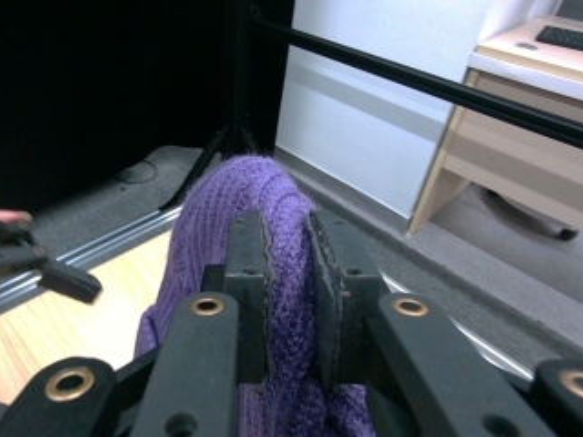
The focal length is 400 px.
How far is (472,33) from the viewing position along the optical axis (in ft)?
3.88

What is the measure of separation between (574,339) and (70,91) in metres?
1.90

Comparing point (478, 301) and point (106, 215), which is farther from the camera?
point (106, 215)

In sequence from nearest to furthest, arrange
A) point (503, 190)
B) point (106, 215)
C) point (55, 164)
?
point (503, 190), point (55, 164), point (106, 215)

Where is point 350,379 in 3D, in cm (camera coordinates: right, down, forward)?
(1.2, 3.3, 8.2)

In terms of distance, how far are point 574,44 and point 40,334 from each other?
1.50 metres

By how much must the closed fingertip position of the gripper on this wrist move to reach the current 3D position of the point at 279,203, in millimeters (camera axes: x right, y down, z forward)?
(-1, -11, 7)

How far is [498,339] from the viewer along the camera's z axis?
4.299 feet

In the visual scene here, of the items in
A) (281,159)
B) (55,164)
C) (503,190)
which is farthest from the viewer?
(281,159)

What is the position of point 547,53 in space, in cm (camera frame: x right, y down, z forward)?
(70.7, -45.9, 116.9)

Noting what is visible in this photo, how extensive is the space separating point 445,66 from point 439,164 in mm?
336

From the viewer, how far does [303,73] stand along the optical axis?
5.460ft

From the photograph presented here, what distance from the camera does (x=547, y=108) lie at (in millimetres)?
1150

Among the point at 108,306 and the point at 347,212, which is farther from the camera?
the point at 347,212

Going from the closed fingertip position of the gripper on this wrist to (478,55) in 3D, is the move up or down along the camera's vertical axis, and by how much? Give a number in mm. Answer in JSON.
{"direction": "up", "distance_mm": 478}

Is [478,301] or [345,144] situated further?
[345,144]

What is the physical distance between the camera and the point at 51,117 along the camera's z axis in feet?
4.49

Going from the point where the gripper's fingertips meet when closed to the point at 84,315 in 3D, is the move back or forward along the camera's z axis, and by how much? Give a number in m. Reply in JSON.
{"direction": "forward", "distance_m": 0.401}

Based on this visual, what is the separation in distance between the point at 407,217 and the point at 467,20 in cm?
71.1

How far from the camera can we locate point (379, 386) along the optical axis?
0.07m

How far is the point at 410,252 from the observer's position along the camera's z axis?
1.57 metres

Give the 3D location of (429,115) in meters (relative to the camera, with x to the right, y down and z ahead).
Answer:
(0.460, -0.348, 1.383)

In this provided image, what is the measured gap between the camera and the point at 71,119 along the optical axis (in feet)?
4.72

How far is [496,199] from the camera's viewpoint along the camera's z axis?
1892 millimetres

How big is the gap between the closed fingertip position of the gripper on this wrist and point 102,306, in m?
0.50

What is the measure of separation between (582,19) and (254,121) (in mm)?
1262

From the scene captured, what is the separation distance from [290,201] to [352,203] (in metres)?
1.66
